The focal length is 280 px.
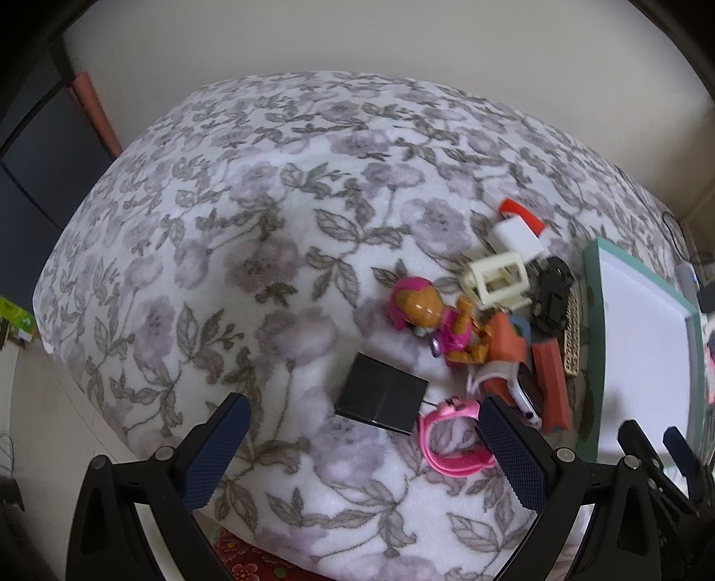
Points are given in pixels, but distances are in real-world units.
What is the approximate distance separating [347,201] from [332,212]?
0.020 metres

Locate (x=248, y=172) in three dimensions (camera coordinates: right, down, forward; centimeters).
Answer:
(-13.6, -16.9, 27.7)

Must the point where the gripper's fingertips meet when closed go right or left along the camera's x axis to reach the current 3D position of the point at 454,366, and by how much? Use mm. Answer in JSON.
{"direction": "right", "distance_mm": 69}

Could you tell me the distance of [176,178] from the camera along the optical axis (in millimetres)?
289

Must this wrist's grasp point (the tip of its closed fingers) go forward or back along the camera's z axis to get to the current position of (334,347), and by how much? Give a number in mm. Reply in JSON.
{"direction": "forward", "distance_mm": 71}

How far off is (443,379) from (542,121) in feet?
1.706

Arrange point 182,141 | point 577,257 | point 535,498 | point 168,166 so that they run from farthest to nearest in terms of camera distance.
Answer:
point 182,141, point 168,166, point 577,257, point 535,498

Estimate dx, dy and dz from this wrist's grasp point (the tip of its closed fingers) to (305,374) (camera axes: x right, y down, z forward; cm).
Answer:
(-4.1, 0.9, 6.4)

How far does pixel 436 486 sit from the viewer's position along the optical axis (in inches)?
6.40

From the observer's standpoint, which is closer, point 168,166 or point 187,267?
point 187,267

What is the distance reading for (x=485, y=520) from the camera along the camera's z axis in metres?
0.148

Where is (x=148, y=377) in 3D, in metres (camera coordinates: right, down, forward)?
(-0.197, 0.058, 0.192)

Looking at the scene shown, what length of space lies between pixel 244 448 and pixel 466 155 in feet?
1.242

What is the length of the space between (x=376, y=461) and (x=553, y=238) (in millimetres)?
277

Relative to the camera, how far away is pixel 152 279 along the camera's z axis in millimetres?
229

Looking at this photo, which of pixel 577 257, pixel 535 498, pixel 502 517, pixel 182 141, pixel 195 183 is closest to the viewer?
pixel 535 498

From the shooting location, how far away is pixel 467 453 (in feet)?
0.560

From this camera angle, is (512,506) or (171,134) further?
(171,134)

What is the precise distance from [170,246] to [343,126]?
0.876ft

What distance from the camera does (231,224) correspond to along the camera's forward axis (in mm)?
248

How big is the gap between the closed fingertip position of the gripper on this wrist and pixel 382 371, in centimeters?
3.8

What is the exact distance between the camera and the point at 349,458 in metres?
0.172

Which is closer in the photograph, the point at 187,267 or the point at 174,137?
the point at 187,267

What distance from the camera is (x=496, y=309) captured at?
198 mm

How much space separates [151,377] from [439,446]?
0.819 feet

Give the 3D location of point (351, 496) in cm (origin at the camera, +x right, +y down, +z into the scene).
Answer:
(-0.7, 12.6, 16.1)

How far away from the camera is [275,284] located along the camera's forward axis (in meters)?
0.221
